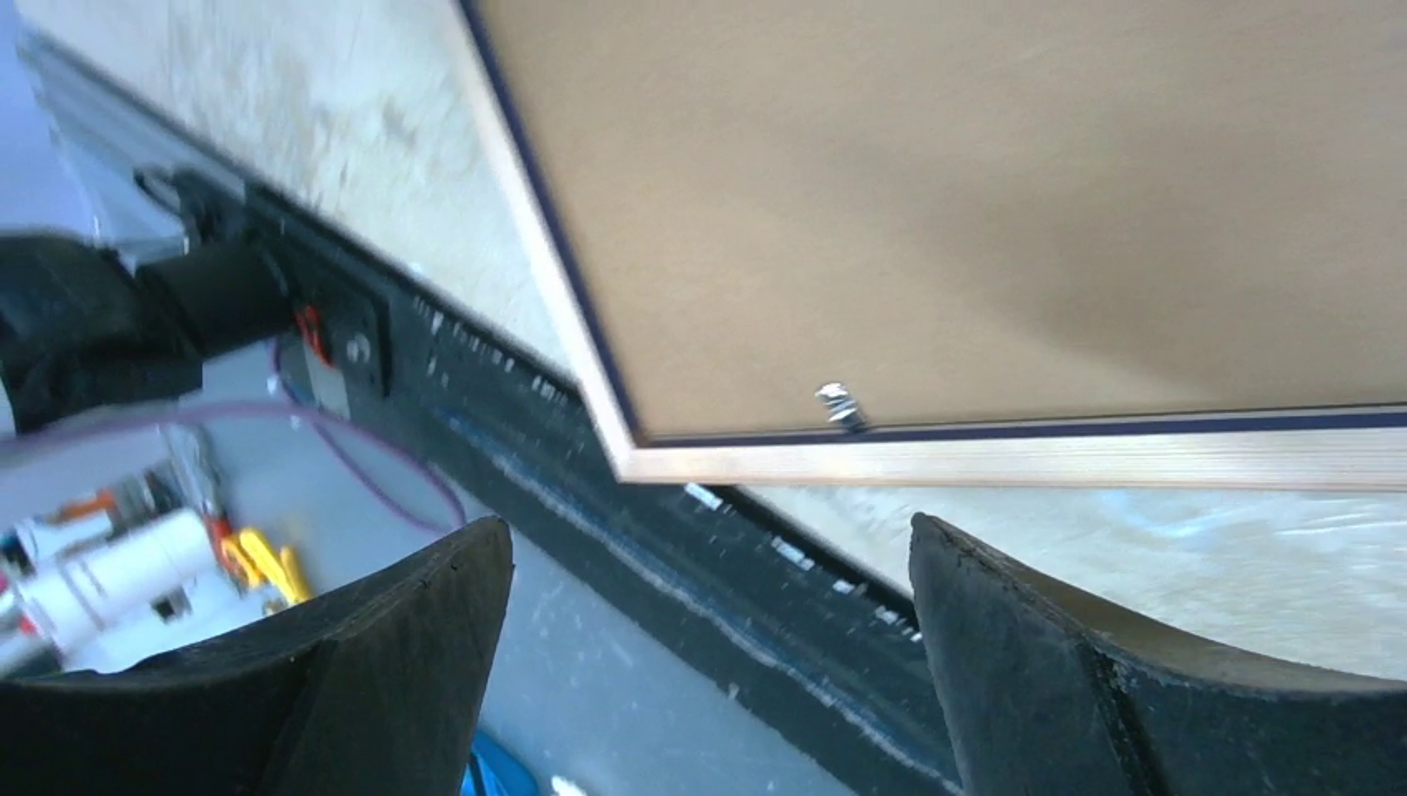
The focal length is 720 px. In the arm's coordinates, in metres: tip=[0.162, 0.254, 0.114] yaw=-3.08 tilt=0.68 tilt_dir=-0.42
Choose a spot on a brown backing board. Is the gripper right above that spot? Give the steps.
Brown backing board: at (1027, 211)
Going straight down, the gripper lands at: (900, 362)
Gap right in the image ≈ 0.028 m
Gap up in the image ≈ 0.050 m
Image right, in the arm's axes = (cos(yaw), sin(yaw)) = (cos(-3.08), sin(-3.08)) = (-0.998, -0.062)
Image up, in the arm's axes = (-sin(yaw), cos(yaw)) = (0.062, -0.998)
Move = gap right · image right + gap up · image up = 0.028 · (-0.998, -0.062) + 0.050 · (0.062, -0.998) = (-0.025, -0.052) m
New position = tip + move = (0.162, 0.254) + (-0.025, -0.052) = (0.137, 0.202) m
Distance to move = √((-0.025)² + (-0.052)²) = 0.058 m
Lined up (within 0.02 m)? 0.058 ≥ 0.02, so no
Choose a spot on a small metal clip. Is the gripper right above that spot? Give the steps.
Small metal clip: at (833, 393)
Going straight down, the gripper lands at: (900, 362)
Gap right in the image ≈ -0.021 m
Gap up in the image ≈ -0.018 m
Image right, in the arm's axes = (cos(yaw), sin(yaw)) = (cos(-3.08), sin(-3.08)) = (-0.998, -0.062)
Image up, in the arm's axes = (-sin(yaw), cos(yaw)) = (0.062, -0.998)
Move = gap right · image right + gap up · image up = -0.021 · (-0.998, -0.062) + (-0.018) · (0.062, -0.998) = (0.020, 0.019) m
New position = tip + move = (0.162, 0.254) + (0.020, 0.019) = (0.182, 0.273) m
Distance to move = √(0.020² + 0.019²) = 0.028 m
Lined up (within 0.02 m)? 0.028 ≥ 0.02, so no
